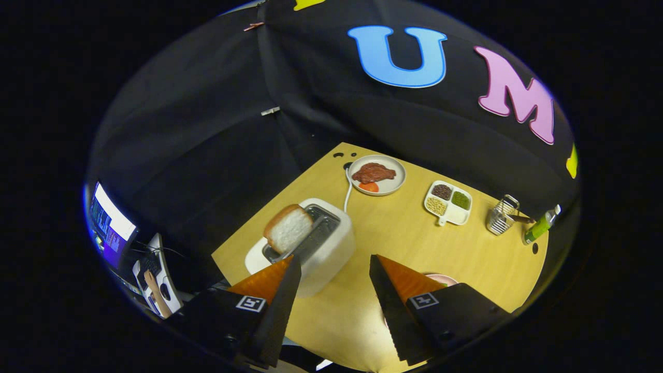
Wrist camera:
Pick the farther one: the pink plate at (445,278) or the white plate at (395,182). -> the white plate
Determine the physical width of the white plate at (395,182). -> 21.2 cm
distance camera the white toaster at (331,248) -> 26.7 cm
